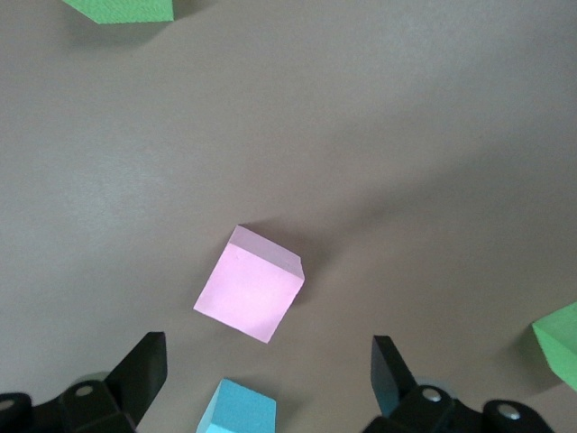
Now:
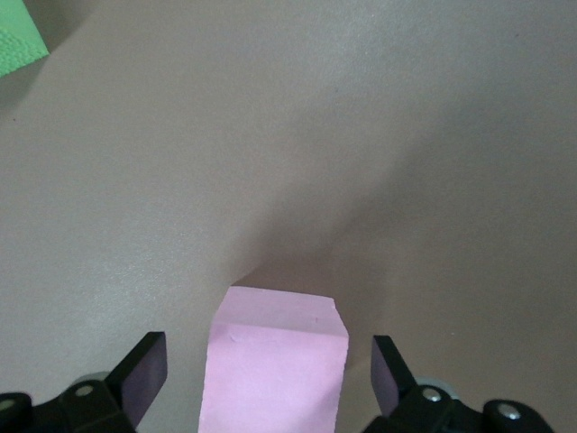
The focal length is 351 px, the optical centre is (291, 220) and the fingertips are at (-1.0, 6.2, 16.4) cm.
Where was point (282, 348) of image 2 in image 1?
[264, 272]
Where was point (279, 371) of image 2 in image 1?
[257, 285]
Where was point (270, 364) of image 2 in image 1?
[253, 279]
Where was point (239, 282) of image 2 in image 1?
[244, 225]
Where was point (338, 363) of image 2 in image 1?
[292, 293]
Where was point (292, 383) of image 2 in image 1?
[262, 295]
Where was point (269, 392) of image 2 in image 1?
[246, 295]
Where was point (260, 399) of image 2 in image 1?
[239, 297]
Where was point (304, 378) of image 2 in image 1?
[270, 294]
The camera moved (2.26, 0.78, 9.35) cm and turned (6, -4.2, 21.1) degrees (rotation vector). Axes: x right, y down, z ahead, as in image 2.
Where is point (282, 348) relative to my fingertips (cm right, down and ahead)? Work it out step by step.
In image 1: (264, 272)
Lens distortion: small
With the camera's turn undone = (264, 272) rotated by (-6, 4.2, -21.1) degrees = (317, 311)
Shift in y = 311 - 348 = -37 px
Pixels from centre = 311 - 220 = 91 px
Depth = (focal length * move down - pixels from centre * move ahead) / shift = (351 * 0.78 - 91 * 9.35) / (-37) = (273.78 - 850.85) / (-37) = -577.07 / (-37) = 15.6 cm
Right of the camera = (x - centre x) * depth / focal length = (282 - 291) * 15.6 / 351 = -0.4 cm
Down from the camera = (y - centre y) * depth / focal length = (348 - 220) * 15.6 / 351 = 5.7 cm
From the fingertips = (right, down, depth) - fingertips = (-0.4, 5.7, 15.6) - (-1.0, 6.2, 16.4) = (0.6, -0.5, -0.8) cm
Between the fingers? yes
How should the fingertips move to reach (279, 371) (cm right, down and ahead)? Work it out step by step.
In image 1: (257, 285)
Lens distortion: small
With the camera's turn undone = (257, 285) rotated by (-6, 4.2, -21.1) degrees = (315, 326)
Shift in y = 326 - 371 = -45 px
Pixels from centre = 326 - 220 = 106 px
Depth = (focal length * move down - pixels from centre * move ahead) / shift = (351 * 0.78 - 106 * 9.35) / (-45) = (273.78 - 991.1) / (-45) = -717.32 / (-45) = 15.9 cm
Right of the camera = (x - centre x) * depth / focal length = (279 - 291) * 15.9 / 351 = -0.5 cm
Down from the camera = (y - centre y) * depth / focal length = (371 - 220) * 15.9 / 351 = 6.8 cm
From the fingertips = (right, down, depth) - fingertips = (-0.5, 6.8, 15.9) - (-1.0, 6.2, 16.4) = (0.5, 0.6, -0.5) cm
Between the fingers? yes
